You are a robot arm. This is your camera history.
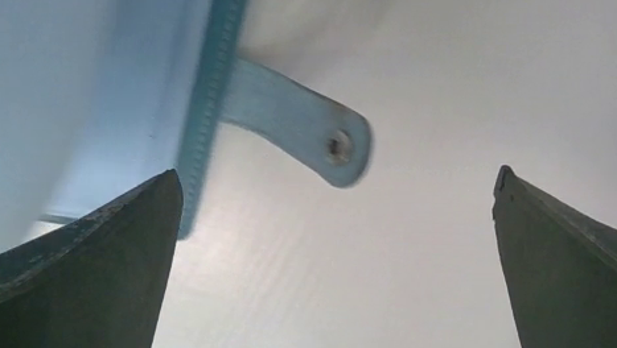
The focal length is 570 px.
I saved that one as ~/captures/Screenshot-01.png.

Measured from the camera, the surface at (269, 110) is 7.3 inches away.
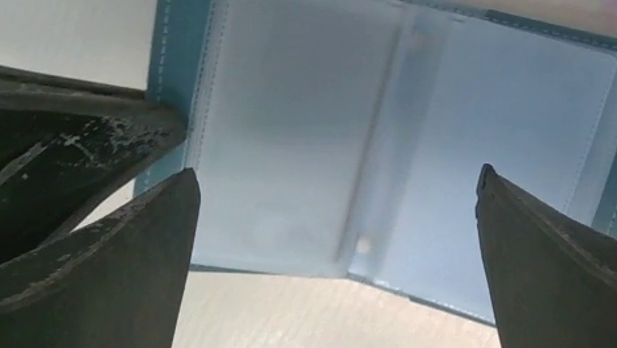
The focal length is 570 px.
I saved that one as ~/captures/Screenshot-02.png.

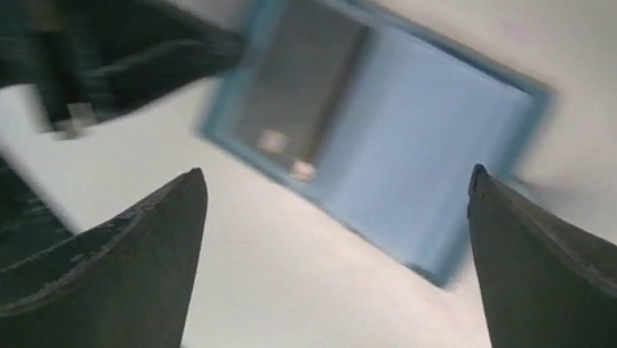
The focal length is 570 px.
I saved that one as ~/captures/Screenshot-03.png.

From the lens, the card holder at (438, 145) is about 10.5 inches away.
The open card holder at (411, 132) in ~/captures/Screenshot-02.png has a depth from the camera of 7.3 inches.
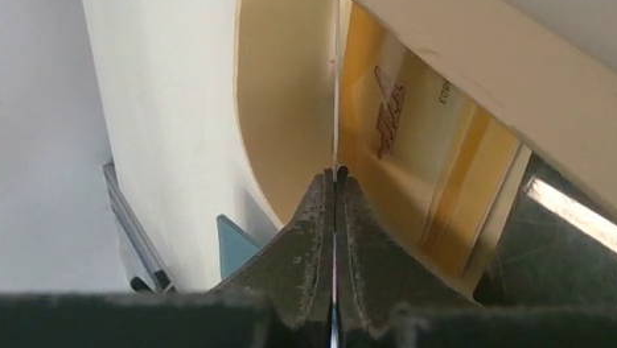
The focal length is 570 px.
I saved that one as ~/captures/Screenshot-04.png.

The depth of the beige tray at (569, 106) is 4.2 inches.
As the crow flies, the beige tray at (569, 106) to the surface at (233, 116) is 9.7 inches.
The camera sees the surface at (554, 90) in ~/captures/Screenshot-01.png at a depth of 8.2 inches.
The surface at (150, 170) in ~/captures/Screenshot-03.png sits 13.6 inches from the camera.
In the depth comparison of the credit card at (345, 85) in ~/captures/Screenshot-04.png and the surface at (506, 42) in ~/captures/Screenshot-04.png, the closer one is the surface at (506, 42) in ~/captures/Screenshot-04.png.
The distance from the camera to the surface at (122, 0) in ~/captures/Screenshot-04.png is 18.3 inches.
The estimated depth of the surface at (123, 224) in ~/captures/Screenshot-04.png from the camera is 30.0 inches.
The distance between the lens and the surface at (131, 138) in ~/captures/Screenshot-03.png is 13.7 inches.
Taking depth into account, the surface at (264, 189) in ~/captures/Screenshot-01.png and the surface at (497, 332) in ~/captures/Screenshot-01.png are 5.2 inches apart.
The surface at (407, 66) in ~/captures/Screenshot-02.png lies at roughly 7.0 inches from the camera.
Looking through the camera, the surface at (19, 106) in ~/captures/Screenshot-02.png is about 5.4 inches away.
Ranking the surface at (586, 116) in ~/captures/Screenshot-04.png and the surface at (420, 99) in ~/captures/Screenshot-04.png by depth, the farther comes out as the surface at (420, 99) in ~/captures/Screenshot-04.png.
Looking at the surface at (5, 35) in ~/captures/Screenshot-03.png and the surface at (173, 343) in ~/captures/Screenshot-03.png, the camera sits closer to the surface at (173, 343) in ~/captures/Screenshot-03.png.
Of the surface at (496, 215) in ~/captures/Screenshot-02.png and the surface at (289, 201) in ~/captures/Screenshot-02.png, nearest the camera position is the surface at (496, 215) in ~/captures/Screenshot-02.png.
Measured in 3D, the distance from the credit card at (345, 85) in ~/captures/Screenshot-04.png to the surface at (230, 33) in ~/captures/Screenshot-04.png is 4.8 inches.
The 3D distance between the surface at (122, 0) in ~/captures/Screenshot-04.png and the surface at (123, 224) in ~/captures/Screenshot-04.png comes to 14.6 inches.
